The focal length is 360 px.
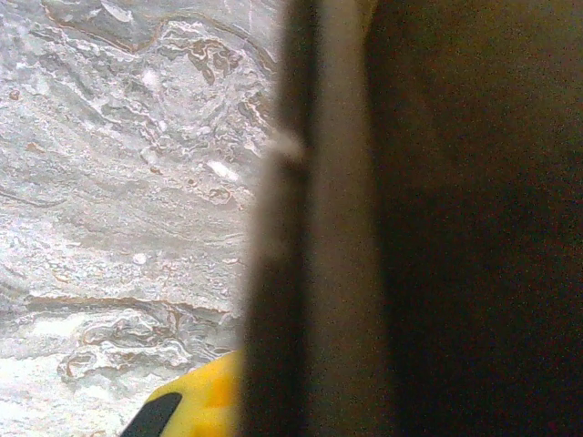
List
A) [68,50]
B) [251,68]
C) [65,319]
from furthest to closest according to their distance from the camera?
1. [251,68]
2. [68,50]
3. [65,319]

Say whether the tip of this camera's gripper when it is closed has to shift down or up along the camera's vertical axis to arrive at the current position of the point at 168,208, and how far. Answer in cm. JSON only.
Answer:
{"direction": "up", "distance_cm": 4.5}

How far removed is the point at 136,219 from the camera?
0.323 metres

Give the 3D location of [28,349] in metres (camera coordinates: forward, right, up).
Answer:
(0.282, -0.213, -0.104)

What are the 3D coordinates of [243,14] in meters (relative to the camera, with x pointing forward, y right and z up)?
(0.388, -0.057, 0.224)

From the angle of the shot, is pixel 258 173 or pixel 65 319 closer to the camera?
pixel 65 319

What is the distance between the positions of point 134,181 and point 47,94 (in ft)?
0.336

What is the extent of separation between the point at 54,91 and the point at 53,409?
26.7 cm

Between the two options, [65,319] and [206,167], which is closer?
[65,319]

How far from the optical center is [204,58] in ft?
1.198

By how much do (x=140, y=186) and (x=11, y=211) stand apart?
0.101 meters

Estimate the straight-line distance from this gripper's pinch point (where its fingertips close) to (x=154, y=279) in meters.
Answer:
0.265

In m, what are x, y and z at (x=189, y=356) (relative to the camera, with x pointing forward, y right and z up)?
(0.327, -0.098, -0.126)

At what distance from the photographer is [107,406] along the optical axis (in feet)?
0.977

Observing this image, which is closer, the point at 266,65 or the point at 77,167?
the point at 77,167

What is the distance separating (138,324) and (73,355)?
0.053 metres

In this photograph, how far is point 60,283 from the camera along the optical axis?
0.969 ft

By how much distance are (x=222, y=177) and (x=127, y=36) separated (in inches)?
6.32

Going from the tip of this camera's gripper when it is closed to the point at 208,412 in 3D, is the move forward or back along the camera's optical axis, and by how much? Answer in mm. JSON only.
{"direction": "back", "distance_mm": 33}

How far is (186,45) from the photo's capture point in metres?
0.360

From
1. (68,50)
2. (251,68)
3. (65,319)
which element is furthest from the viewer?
(251,68)

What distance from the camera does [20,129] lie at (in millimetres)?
298

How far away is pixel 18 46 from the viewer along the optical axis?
0.304 metres

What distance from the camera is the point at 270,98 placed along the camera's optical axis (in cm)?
38.8

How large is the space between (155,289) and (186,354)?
67 mm

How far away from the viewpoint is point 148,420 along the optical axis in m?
0.062

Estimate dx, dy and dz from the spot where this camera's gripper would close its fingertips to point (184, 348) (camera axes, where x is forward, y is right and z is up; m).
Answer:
(0.233, -0.104, -0.083)
